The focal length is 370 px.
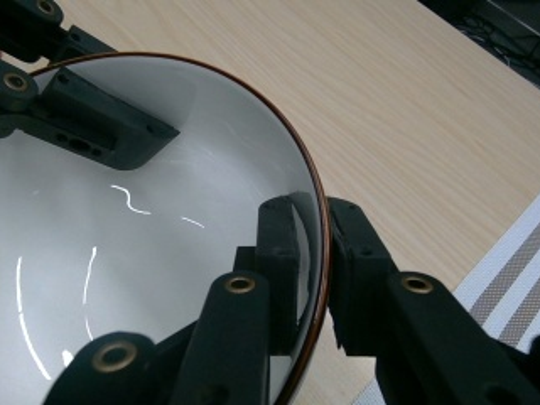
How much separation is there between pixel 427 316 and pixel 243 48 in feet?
1.070

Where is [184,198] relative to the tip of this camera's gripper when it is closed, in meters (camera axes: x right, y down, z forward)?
(-0.042, -0.008, 0.024)

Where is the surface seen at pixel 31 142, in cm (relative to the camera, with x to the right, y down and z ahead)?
(-6.6, -1.7, 10.2)

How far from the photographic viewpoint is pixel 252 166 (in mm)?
116

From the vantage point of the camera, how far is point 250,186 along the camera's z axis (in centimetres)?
12.6

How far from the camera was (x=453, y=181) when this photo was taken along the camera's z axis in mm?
303

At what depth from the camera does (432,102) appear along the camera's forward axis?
36.0cm

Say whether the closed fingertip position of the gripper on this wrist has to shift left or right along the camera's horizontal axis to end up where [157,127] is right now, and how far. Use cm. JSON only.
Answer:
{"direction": "left", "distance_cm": 4.3}

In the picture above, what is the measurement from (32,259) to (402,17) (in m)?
0.473

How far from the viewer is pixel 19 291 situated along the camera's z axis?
0.108m

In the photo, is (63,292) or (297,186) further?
(63,292)

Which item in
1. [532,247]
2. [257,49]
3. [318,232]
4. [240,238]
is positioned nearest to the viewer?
[318,232]

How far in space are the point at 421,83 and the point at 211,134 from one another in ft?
1.079

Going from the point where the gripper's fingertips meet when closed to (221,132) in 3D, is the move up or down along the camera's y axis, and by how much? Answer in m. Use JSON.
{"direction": "up", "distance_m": 0.027}

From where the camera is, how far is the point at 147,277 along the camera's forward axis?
0.143 m

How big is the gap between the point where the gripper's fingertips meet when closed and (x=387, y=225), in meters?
0.166

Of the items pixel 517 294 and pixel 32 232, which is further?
pixel 517 294

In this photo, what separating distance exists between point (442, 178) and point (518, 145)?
4.59 inches

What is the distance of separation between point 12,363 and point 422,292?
0.108 m

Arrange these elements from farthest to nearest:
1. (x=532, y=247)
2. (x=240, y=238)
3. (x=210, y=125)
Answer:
1. (x=532, y=247)
2. (x=240, y=238)
3. (x=210, y=125)

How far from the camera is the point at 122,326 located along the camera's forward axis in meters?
0.134

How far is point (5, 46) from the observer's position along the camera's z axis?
0.116m

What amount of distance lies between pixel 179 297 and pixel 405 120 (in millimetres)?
271

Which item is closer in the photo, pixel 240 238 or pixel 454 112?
pixel 240 238

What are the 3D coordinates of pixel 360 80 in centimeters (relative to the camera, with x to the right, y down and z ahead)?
(8.7, -11.8, 35.1)

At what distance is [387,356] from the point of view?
67 mm

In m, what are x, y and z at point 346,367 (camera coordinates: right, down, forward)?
(0.042, 0.090, 0.200)
